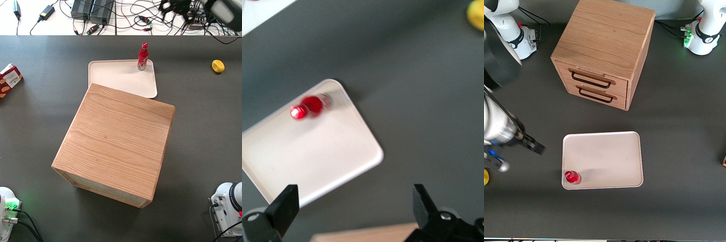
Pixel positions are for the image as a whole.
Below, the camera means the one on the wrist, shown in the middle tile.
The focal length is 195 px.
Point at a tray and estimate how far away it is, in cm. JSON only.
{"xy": [319, 157], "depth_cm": 54.2}
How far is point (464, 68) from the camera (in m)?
0.49
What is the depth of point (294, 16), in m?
0.48
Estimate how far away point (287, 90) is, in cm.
51.4
